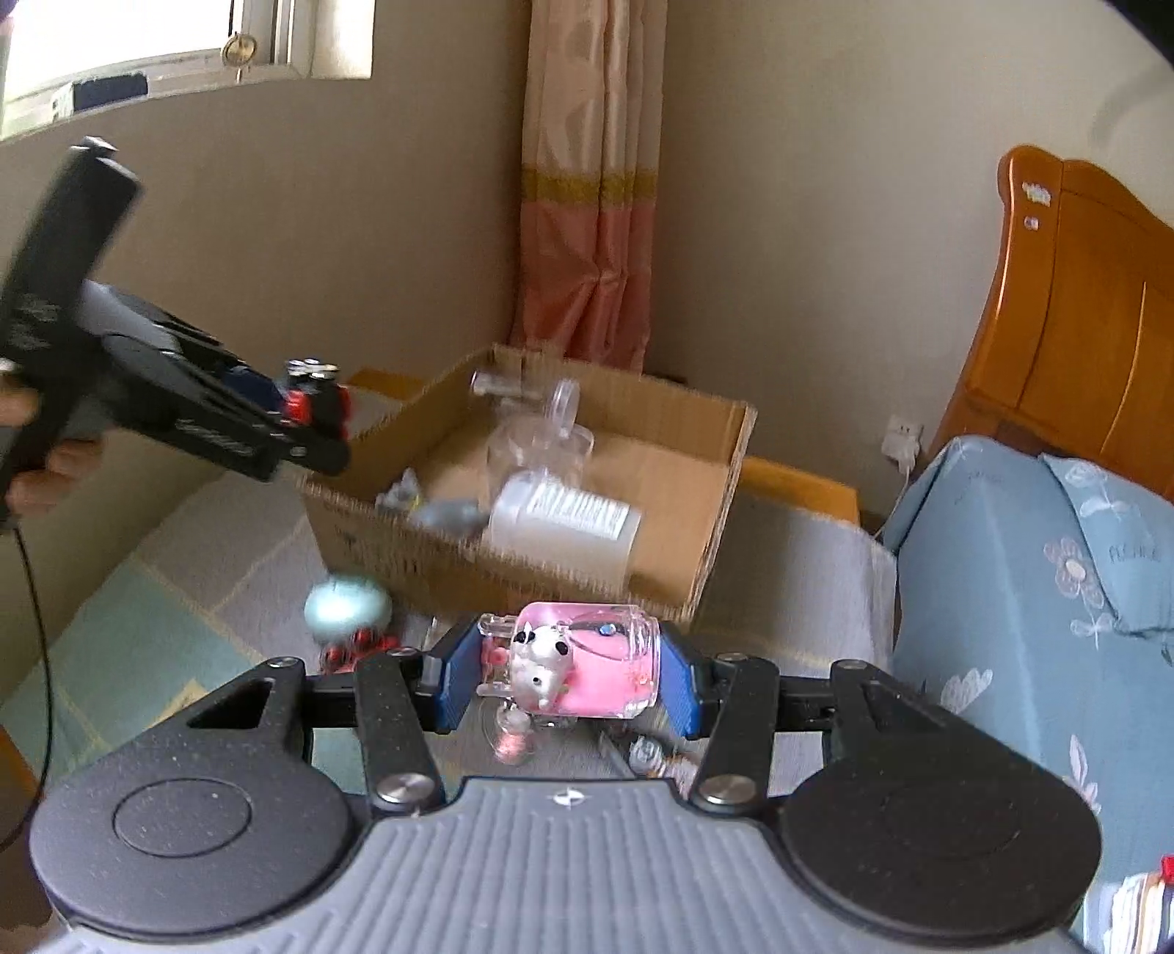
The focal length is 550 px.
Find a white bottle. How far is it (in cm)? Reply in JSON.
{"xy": [544, 521], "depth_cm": 30.6}
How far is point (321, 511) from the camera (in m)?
0.319
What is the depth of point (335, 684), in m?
0.094
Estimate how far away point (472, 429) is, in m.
0.481
